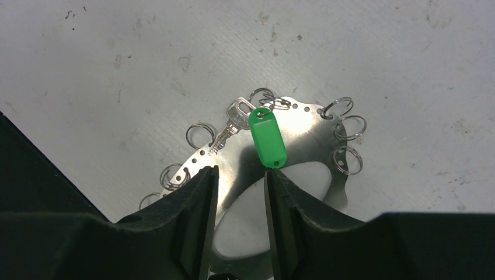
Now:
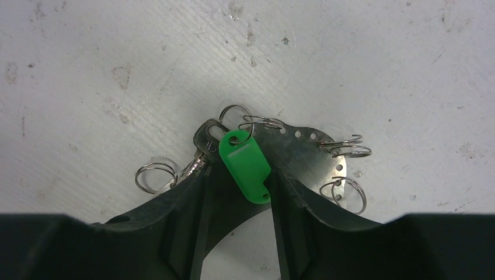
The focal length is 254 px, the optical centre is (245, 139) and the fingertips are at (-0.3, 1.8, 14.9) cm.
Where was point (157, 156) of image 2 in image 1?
[203, 119]
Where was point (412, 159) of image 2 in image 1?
[408, 131]
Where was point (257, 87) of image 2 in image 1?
[278, 70]
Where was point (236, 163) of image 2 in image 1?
[258, 132]
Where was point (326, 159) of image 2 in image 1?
[329, 130]
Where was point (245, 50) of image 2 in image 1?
[269, 44]
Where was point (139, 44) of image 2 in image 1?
[197, 42]
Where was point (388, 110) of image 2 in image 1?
[384, 89]
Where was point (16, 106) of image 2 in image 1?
[117, 83]
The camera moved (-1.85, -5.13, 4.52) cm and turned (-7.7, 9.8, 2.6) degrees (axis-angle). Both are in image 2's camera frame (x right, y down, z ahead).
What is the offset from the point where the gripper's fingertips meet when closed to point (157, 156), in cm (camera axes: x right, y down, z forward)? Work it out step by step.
Same point in image 1: (203, 119)
Lens distortion: small
With the camera's turn undone = (203, 119) rotated by (7.7, -9.8, -2.6) degrees = (153, 85)
Parallax in y = 85 − 156 = -71 px
Pixels from centre = 85 − 139 = -54 px
Depth = (focal length × move down − pixels from centre × move ahead) / parallax = (254 × (-5.13) − (-54) × 4.52) / (-71) = (-1303.02 − (-244.08)) / (-71) = -1058.94 / (-71) = 14.9 cm
Right of the camera = (x − centre x) × depth / focal length = (157 − 245) × 14.9 / 254 = -5.2 cm
Down from the camera = (y − centre y) × depth / focal length = (156 − 139) × 14.9 / 254 = 1.0 cm
Offset = (right, down, depth) − fingertips = (-5.2, 1.0, 14.9) − (-0.3, 1.8, 14.9) = (-4.9, -0.8, 0.0) cm
Between the fingers? maybe
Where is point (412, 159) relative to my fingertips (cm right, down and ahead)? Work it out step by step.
Same point in image 1: (408, 131)
Lens distortion: small
With the camera's turn undone = (408, 131) rotated by (7.7, -9.8, -2.6) degrees = (353, 93)
Parallax in y = 93 − 159 = -66 px
Pixels from centre = 93 − 139 = -46 px
Depth = (focal length × move down − pixels from centre × move ahead) / parallax = (254 × (-5.13) − (-46) × 4.52) / (-66) = (-1303.02 − (-207.92)) / (-66) = -1095.1 / (-66) = 16.6 cm
Right of the camera ≈ 11.1 cm
Down from the camera ≈ 1.3 cm
Offset = (right, down, depth) − fingertips = (11.1, 1.3, 16.6) − (-0.3, 1.8, 14.9) = (11.4, -0.5, 1.7) cm
Between the fingers? no
